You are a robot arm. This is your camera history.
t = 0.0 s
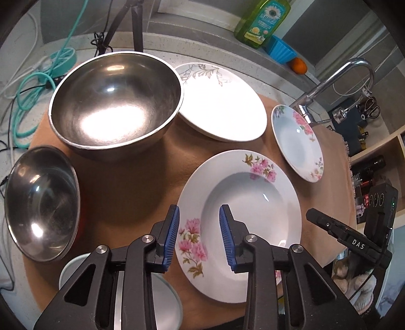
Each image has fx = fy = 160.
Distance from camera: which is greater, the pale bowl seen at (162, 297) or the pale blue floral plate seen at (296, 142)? The pale blue floral plate is farther.
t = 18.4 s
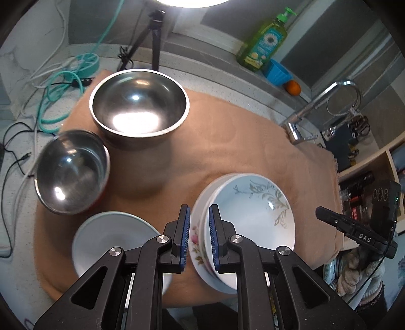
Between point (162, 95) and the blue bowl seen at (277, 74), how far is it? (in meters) Somewhere around 0.443 m.
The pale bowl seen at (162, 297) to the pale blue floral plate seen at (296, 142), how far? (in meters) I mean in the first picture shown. Straight line: 0.371 m.
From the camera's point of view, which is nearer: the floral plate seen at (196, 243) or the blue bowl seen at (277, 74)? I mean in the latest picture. The nearer one is the floral plate.
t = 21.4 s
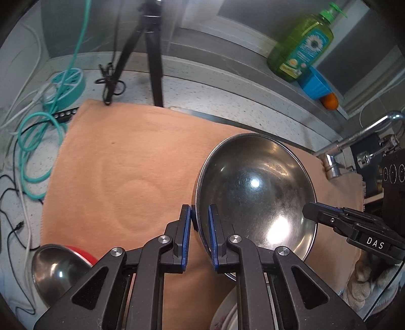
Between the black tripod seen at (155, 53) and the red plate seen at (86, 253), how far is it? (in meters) They're about 0.270 m apart.
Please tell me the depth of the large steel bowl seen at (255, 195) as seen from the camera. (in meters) Approximately 0.159 m.
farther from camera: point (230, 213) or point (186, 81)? Point (186, 81) is further away.
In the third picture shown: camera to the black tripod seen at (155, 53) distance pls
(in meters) It's 0.159 m away.
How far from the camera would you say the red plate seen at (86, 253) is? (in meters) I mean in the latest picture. The camera is 0.129 m from the red plate seen at (86, 253).
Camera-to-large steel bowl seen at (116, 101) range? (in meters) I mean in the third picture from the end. That's 0.161 m.
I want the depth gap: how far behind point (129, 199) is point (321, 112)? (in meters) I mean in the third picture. 0.184 m, approximately.
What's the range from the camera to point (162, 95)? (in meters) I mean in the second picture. I'd say 0.236 m.
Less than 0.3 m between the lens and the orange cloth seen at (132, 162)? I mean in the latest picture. Yep
